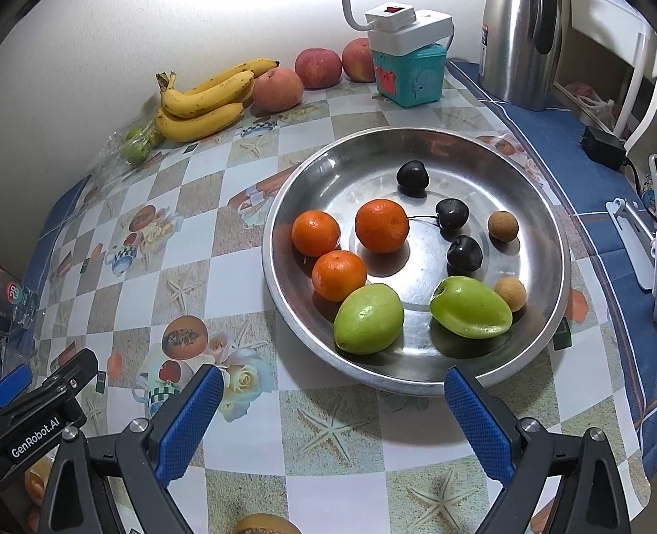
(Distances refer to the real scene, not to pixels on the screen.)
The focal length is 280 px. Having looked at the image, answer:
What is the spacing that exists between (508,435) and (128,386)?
0.29 metres

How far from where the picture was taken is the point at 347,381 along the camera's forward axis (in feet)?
0.56

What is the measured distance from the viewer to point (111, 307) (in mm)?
246

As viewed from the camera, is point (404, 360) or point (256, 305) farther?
point (256, 305)

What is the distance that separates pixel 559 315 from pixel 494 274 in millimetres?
64

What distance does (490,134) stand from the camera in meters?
0.26

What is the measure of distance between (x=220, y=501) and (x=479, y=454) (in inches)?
7.22

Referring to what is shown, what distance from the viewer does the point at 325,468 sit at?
143mm

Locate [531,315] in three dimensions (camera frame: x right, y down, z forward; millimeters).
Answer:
(140, 31, 151)

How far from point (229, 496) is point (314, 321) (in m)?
0.15

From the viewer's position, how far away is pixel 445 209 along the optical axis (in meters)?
0.20

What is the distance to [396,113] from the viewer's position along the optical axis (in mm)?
303

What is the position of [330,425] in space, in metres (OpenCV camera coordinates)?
(0.001, 0.102, 0.158)

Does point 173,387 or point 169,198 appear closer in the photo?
point 173,387

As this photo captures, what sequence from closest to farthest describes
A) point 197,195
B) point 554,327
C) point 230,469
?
point 554,327 → point 230,469 → point 197,195

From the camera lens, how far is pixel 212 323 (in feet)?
0.69

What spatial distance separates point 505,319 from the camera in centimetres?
14.5
